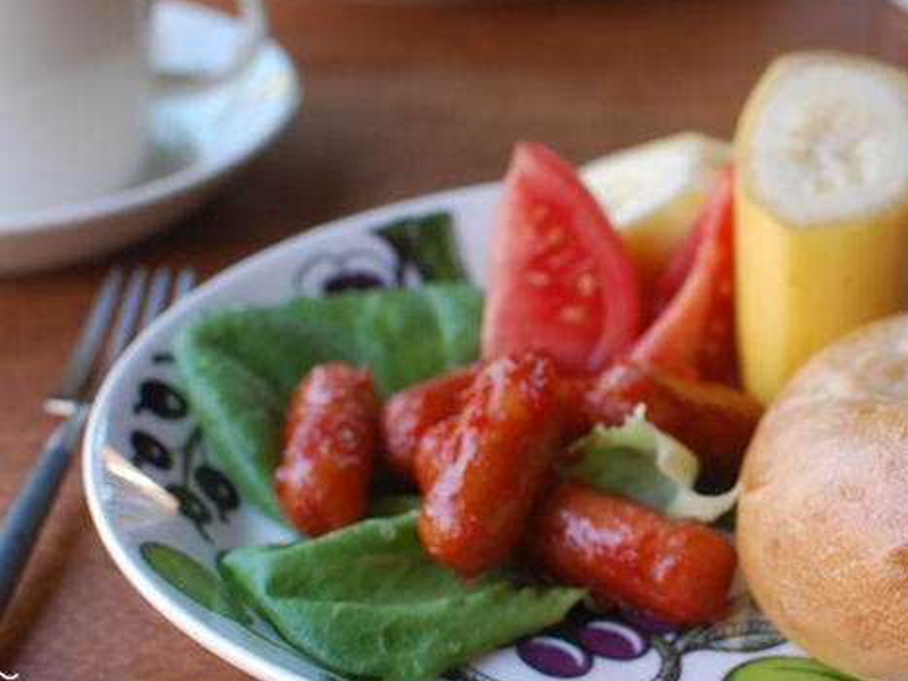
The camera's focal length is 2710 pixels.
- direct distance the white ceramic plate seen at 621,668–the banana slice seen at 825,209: 0.12 m
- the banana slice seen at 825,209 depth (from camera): 0.61 m
